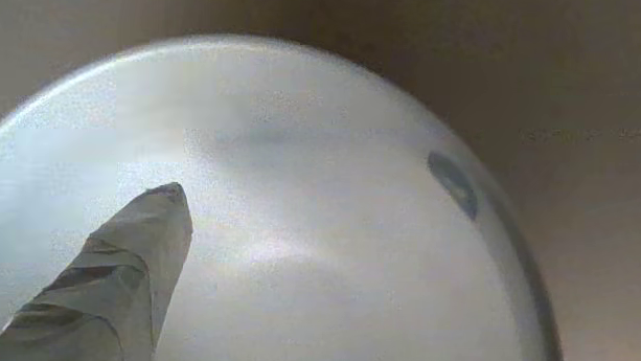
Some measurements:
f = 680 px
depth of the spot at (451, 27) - 17.2cm
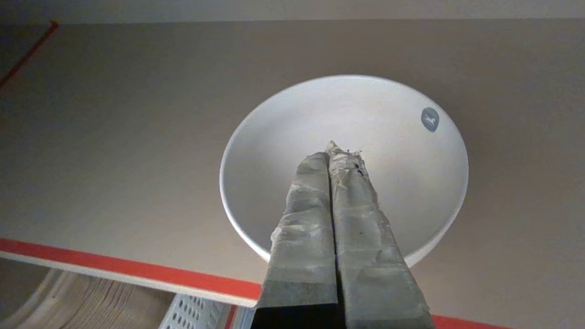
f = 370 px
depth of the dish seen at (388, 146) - 21.2cm
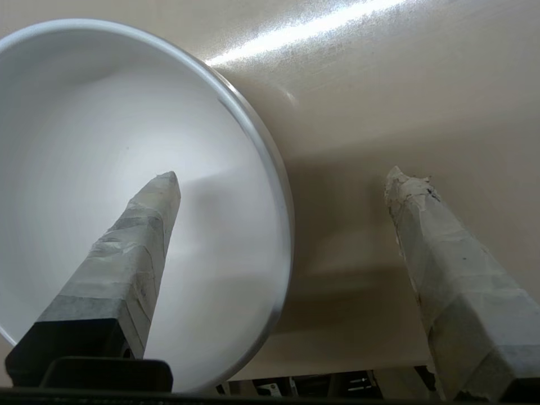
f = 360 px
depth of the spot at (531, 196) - 14.4cm
